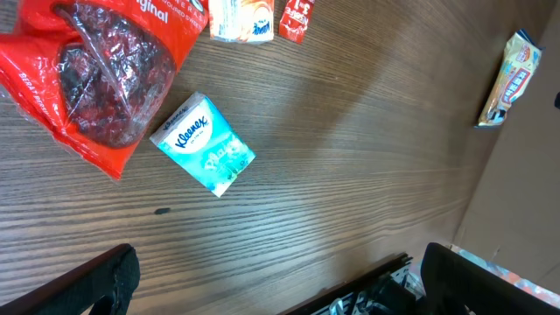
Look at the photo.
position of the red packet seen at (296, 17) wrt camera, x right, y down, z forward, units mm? [14, -130, 259]
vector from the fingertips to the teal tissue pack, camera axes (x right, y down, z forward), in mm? [-61, -48, 116]
